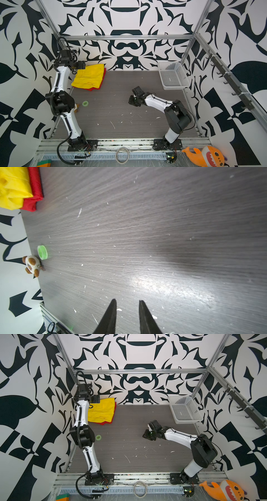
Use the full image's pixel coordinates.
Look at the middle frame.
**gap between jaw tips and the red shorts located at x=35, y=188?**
37.3 centimetres.

